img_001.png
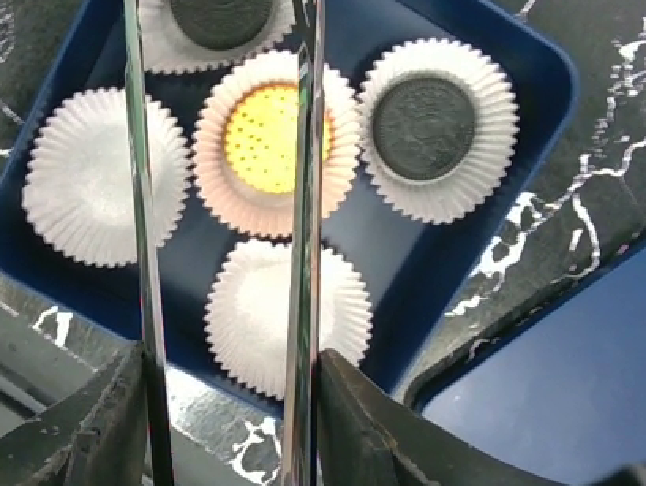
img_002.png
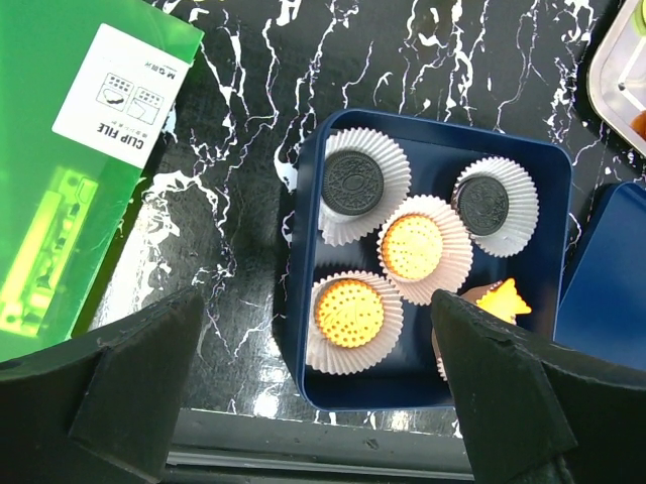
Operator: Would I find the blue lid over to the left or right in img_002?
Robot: Right
